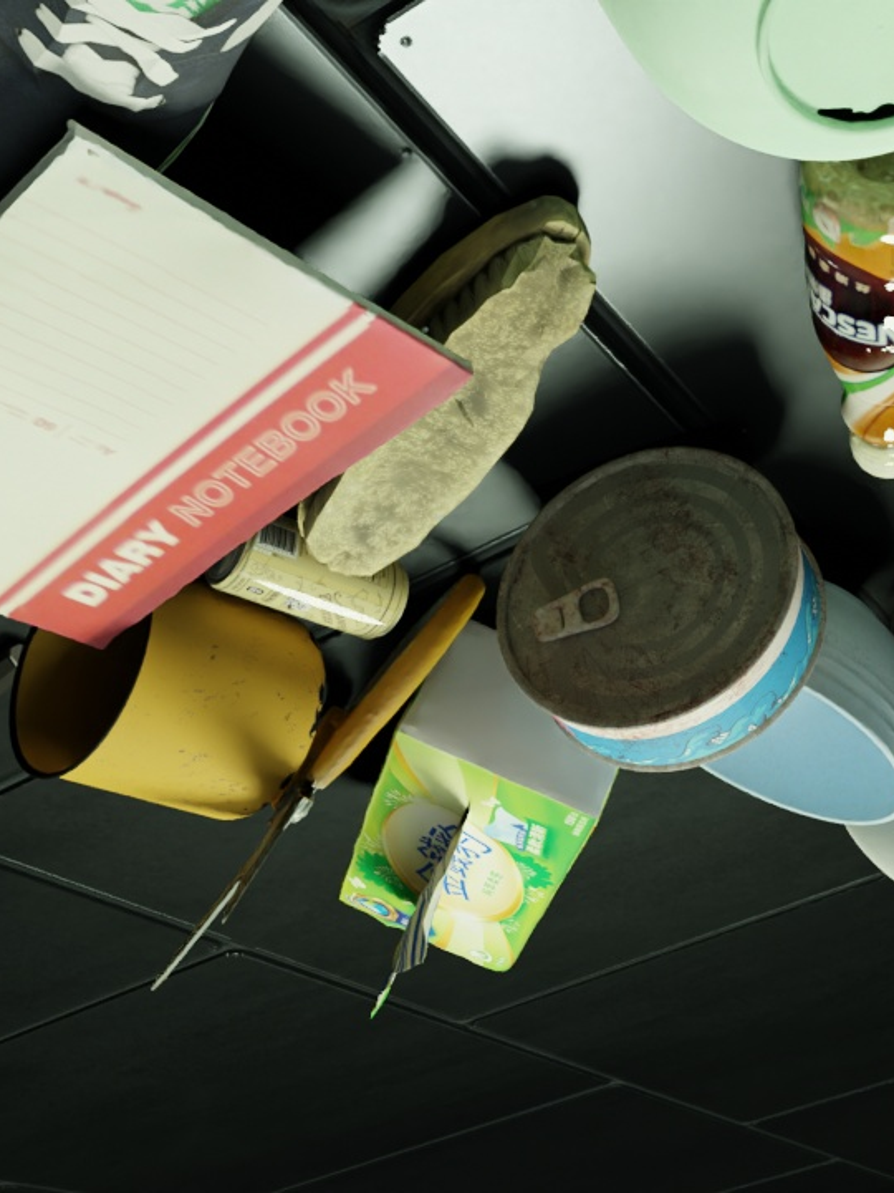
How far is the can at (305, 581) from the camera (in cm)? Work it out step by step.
Edge pixels: (232, 550), (404, 611)
Physical span ≈ 7.8 cm
Span in the image = √((404 - 232)² + (611 - 550)²) = 182 px
Focal length ≈ 1520 px
Distance = focal length · physical span / span in the image = 1520 · 7.8 / 182 = 65.1 cm
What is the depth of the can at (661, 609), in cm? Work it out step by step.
Edge pixels: (496, 609), (825, 609)
Physical span ≈ 13.6 cm
Span in the image = 825 - 496 = 329 px
Distance = focal length · physical span / span in the image = 1520 · 13.6 / 329 = 62.8 cm
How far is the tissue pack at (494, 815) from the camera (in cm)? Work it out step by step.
Edge pixels: (549, 714), (379, 1002)
Physical span ≈ 16.6 cm
Span in the image = √((549 - 379)² + (1002 - 714)²) = 334 px
Distance = focal length · physical span / span in the image = 1520 · 16.6 / 334 = 75.5 cm
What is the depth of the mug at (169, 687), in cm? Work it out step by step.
Edge pixels: (11, 701), (324, 701)
Physical span ≈ 13.6 cm
Span in the image = 324 - 11 = 313 px
Distance = focal length · physical span / span in the image = 1520 · 13.6 / 313 = 66.0 cm
